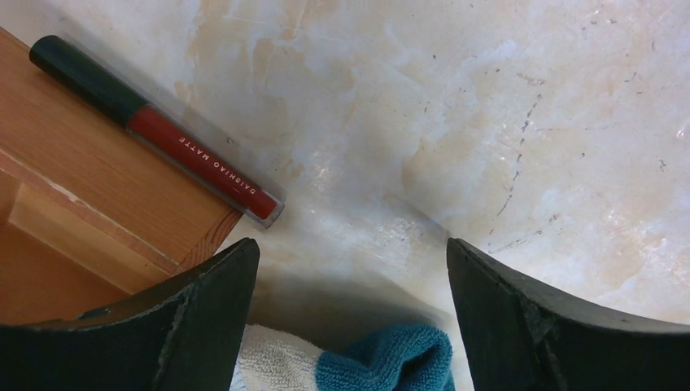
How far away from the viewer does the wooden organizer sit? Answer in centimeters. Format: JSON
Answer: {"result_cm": 10.7}
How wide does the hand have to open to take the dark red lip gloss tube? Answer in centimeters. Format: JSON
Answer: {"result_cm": 1.3}
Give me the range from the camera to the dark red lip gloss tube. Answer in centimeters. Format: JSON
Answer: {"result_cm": 12.3}
